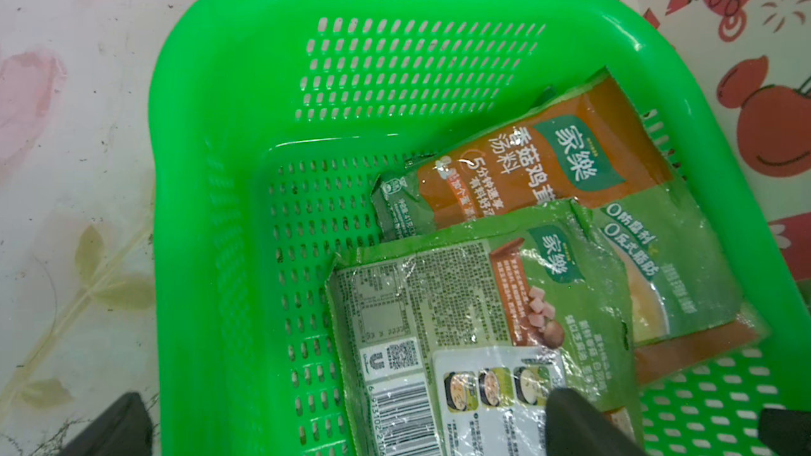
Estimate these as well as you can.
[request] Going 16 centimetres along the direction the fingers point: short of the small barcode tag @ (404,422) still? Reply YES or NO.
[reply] NO
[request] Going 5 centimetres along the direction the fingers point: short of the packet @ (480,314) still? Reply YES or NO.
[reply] YES
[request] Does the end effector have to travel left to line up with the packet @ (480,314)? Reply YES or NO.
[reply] NO
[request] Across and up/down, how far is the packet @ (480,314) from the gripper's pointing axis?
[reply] It's 67 millimetres right and 68 millimetres down.
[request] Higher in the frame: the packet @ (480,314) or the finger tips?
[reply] In the frame, the packet @ (480,314) appears higher than the finger tips.
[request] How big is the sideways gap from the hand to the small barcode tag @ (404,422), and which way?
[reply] Roughly 27 millimetres right.
